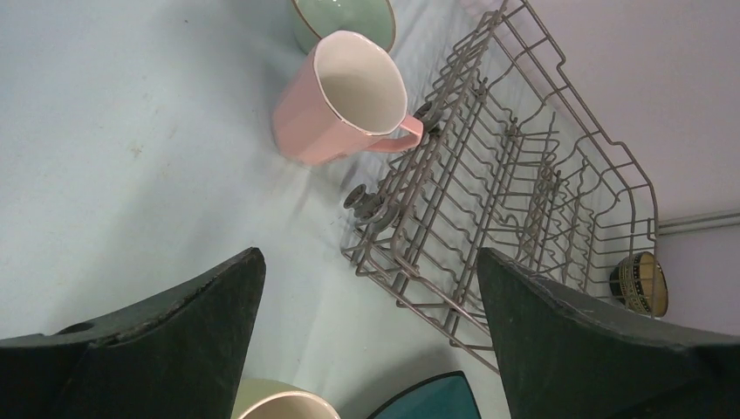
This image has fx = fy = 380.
Find: distance between gripper tips and the pink mug located at 332,113.
Options: 2.5 cm | 4.4 cm | 13.8 cm | 7.8 cm
13.8 cm
